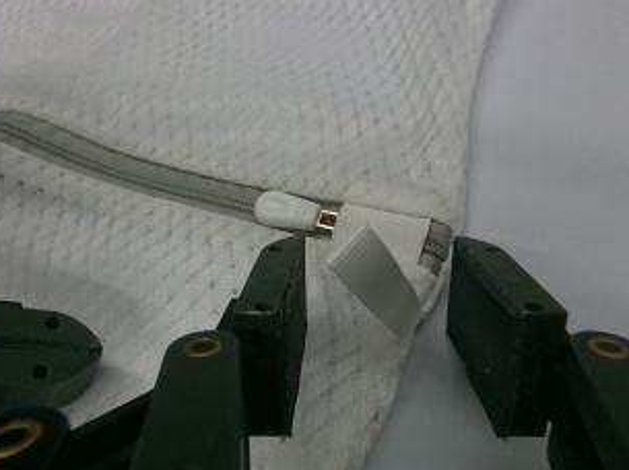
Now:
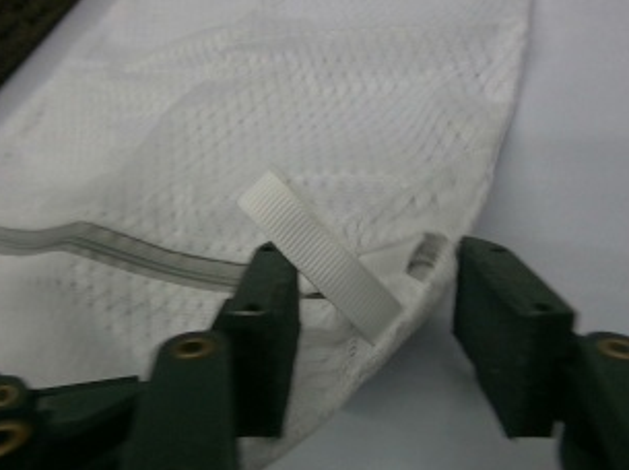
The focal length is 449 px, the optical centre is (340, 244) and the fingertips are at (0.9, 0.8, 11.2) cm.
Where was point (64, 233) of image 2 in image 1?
out of view
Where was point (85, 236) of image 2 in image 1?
[18, 125]
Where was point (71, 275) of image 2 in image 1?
out of view
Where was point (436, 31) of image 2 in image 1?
out of view
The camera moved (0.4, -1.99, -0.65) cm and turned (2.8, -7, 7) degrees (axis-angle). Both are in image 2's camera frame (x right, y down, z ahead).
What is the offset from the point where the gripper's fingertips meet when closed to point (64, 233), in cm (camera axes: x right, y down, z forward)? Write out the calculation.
Match in image 1: out of view, so can't triangulate
Depth ≈ 18.9 cm
Right of the camera = (x − centre x) × depth ÷ focal length = (64 − 340) × 18.9 ÷ 449 = -11.6 cm
Down from the camera = (y − centre y) × depth ÷ focal length = (233 − 244) × 18.9 ÷ 449 = -0.5 cm
Offset = (right, down, depth) − fingertips = (-11.6, -0.5, 18.9) − (0.9, 0.8, 11.2) = (-12.5, -1.3, 7.7) cm
Is that point where the fingertips would close? no
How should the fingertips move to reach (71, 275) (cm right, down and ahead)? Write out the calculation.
Match in image 1: out of view, so can't triangulate
Depth ≈ 17.4 cm
Right of the camera = (x − centre x) × depth ÷ focal length = (71 − 340) × 17.4 ÷ 449 = -10.4 cm
Down from the camera = (y − centre y) × depth ÷ focal length = (275 − 244) × 17.4 ÷ 449 = 1.2 cm
Offset = (right, down, depth) − fingertips = (-10.4, 1.2, 17.4) − (0.9, 0.8, 11.2) = (-11.3, 0.4, 6.2) cm
Is that point where the fingertips would close? no
